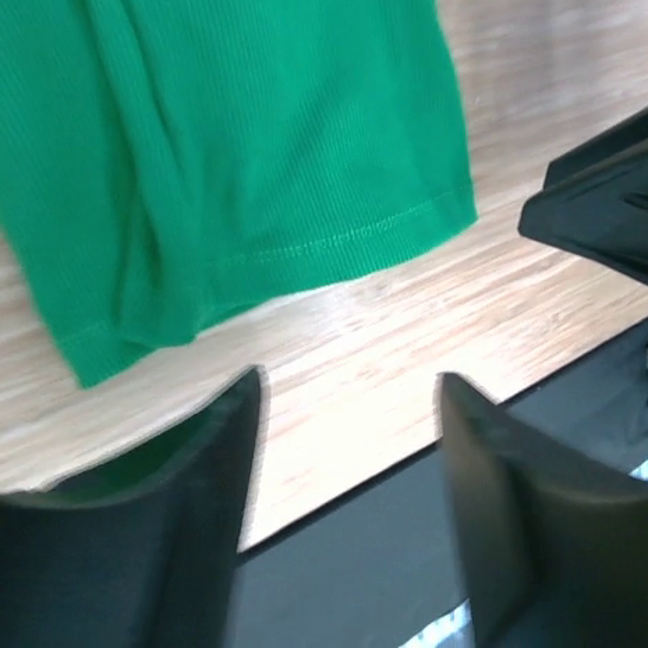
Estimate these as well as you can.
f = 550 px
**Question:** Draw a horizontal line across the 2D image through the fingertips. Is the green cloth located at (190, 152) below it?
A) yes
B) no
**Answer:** B) no

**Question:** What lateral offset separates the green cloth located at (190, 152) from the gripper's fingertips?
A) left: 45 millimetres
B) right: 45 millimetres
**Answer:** A) left: 45 millimetres

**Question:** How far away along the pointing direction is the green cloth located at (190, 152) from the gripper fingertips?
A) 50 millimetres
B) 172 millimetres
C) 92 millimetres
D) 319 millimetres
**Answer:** A) 50 millimetres

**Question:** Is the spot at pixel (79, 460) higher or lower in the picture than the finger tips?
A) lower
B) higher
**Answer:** A) lower

